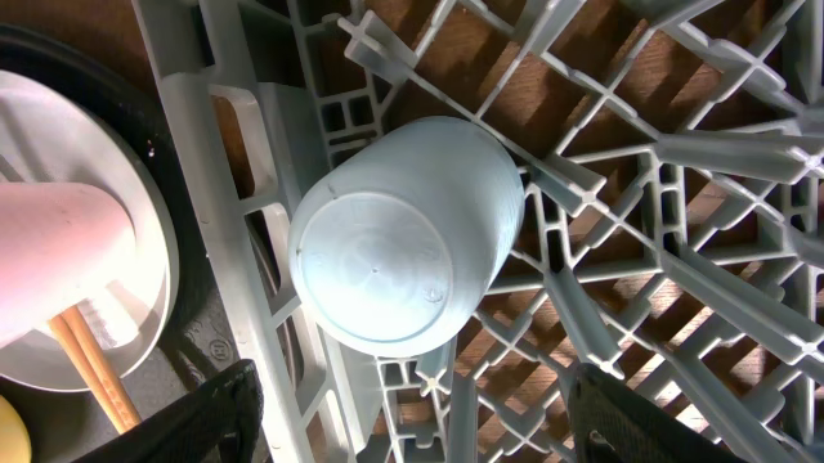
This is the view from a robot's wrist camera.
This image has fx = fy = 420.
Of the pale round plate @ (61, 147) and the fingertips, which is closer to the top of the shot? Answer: the pale round plate @ (61, 147)
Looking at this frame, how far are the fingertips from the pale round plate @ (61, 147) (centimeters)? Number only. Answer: 25.1
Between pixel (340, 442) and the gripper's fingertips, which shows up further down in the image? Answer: pixel (340, 442)
